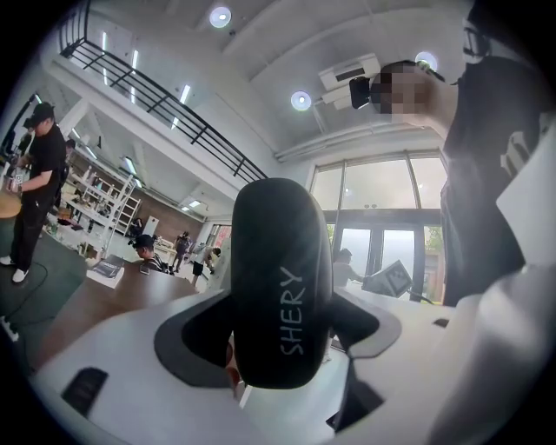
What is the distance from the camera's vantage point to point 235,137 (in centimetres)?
324.6

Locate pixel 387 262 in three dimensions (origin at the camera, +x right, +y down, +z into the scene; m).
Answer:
(1.838, 0.662, 1.857)

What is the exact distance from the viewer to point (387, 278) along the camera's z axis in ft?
0.707

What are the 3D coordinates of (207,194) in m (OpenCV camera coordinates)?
(-2.362, -0.982, 3.876)

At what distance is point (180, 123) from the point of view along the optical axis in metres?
2.103

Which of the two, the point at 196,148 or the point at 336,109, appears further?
the point at 336,109

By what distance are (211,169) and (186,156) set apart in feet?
1.940

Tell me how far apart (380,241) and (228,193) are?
3347mm

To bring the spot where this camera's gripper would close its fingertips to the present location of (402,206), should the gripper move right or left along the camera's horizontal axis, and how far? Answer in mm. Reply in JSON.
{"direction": "right", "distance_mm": 2401}

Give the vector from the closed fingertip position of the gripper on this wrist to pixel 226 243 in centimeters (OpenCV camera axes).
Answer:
(-166.4, 53.7, 373.2)

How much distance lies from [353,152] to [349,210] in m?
1.703

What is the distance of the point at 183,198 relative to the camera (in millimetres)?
4833

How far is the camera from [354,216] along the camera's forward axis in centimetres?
256.2

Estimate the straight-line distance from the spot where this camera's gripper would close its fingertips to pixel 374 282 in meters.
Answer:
0.256

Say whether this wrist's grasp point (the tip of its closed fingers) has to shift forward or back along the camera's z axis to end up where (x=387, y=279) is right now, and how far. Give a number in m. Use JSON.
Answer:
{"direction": "forward", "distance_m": 0.104}

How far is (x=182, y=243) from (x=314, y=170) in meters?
5.145

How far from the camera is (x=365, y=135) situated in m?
2.559

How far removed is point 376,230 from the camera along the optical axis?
217.7 cm

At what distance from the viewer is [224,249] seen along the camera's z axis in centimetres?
378.8

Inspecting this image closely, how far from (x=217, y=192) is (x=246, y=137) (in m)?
2.008

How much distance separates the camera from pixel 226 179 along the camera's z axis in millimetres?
2798

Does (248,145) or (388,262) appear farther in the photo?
(248,145)

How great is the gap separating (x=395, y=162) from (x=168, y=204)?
28.293 feet

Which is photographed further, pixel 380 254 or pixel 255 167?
pixel 255 167

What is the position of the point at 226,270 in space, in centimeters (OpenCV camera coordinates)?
(-145.8, 124.9, 329.9)

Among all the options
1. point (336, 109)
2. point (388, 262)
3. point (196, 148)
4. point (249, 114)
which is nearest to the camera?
point (388, 262)

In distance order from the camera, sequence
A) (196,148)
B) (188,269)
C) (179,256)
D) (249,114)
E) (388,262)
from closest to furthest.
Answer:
(388,262), (196,148), (249,114), (179,256), (188,269)
